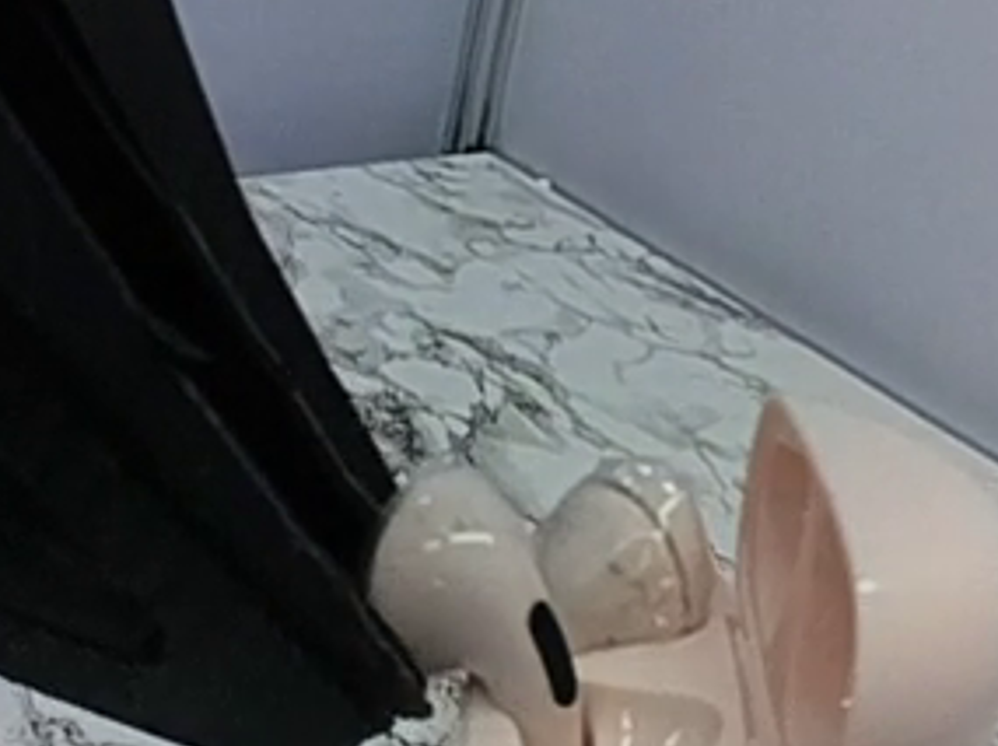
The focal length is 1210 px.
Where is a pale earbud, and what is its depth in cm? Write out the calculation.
Pixel: (456, 586)
Opposite edges: (392, 510), (580, 698)
Size in pixels = √((580 - 392)² + (698 - 510)²) = 266 px
True size ≈ 1.8 cm
Depth = focal length · true size / size in pixels = 1210 · 1.8 / 266 = 8.2 cm
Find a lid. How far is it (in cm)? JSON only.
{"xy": [884, 562], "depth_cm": 7.5}
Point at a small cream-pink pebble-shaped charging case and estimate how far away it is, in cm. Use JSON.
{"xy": [852, 674], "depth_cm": 7.0}
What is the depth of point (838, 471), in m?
0.083
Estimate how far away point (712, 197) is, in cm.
82.4
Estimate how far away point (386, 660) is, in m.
0.077
